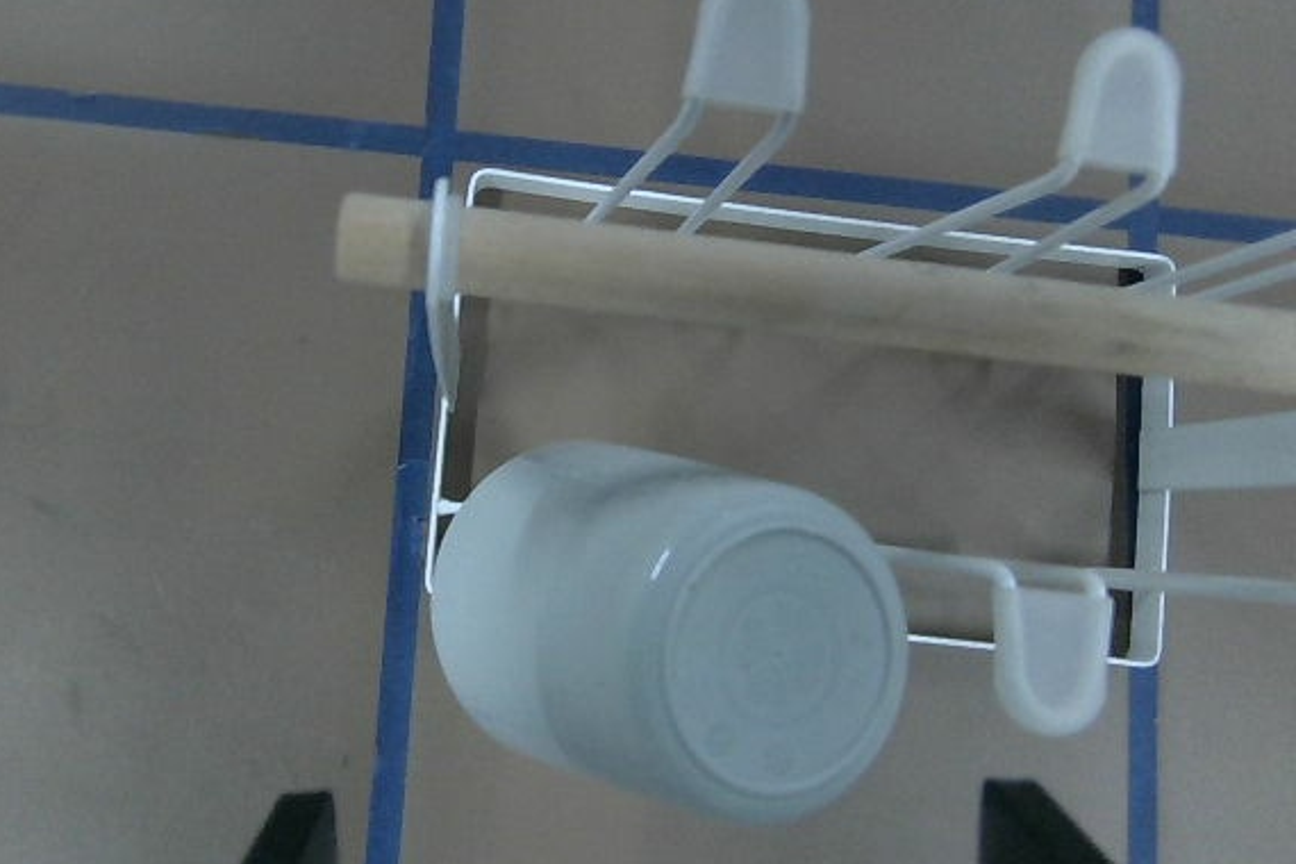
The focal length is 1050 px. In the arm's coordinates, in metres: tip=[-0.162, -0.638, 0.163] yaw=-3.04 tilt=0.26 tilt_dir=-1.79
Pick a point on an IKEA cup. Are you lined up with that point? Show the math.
IKEA cup: at (671, 633)
Where the gripper would land: (639, 798)
Error right in the image ≈ 0.005 m
Error up in the image ≈ 0.028 m
Image right, in the arm's axes = (cos(yaw), sin(yaw)) = (cos(-3.04), sin(-3.04)) = (-0.995, -0.101)
Image up, in the arm's axes = (-sin(yaw), cos(yaw)) = (0.101, -0.995)
Move = error right × image right + error up × image up = 0.005 × (-0.995, -0.101) + 0.028 × (0.101, -0.995) = (-0.002, -0.028) m
New position = tip + move = (-0.162, -0.638) + (-0.002, -0.028) = (-0.164, -0.666) m
Distance to move = √((-0.002)² + (-0.028)²) = 0.028 m
Lined up (within 0.02 m)? 0.028 ≥ 0.02, so no
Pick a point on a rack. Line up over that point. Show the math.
Rack: at (792, 221)
Where the gripper would land: (639, 798)
Error right in the image ≈ 0.073 m
Error up in the image ≈ 0.149 m
Image right, in the arm's axes = (cos(yaw), sin(yaw)) = (cos(-3.04), sin(-3.04)) = (-0.995, -0.101)
Image up, in the arm's axes = (-sin(yaw), cos(yaw)) = (0.101, -0.995)
Move = error right × image right + error up × image up = 0.073 × (-0.995, -0.101) + 0.149 × (0.101, -0.995) = (-0.058, -0.156) m
New position = tip + move = (-0.162, -0.638) + (-0.058, -0.156) = (-0.220, -0.794) m
Distance to move = √((-0.058)² + (-0.156)²) = 0.166 m
Lined up before moving (within 0.02 m)? 0.166 ≥ 0.02, so no
